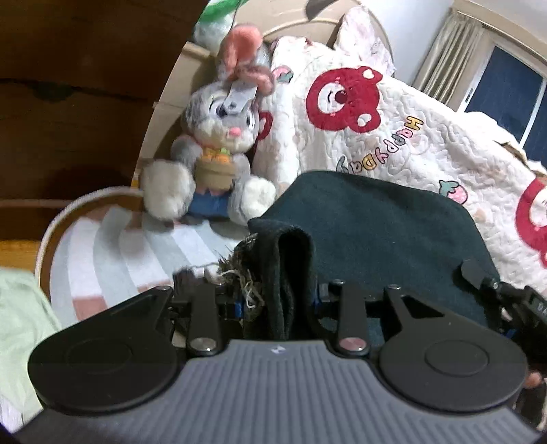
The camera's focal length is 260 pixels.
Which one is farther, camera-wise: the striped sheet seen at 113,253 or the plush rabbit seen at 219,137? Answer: plush rabbit
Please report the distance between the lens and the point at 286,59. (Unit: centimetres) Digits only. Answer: 67.9
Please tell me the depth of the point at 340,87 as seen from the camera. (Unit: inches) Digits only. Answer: 23.9
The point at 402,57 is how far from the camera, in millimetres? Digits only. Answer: 1526
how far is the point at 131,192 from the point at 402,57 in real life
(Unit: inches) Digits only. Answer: 80.4
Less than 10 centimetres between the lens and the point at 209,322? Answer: yep
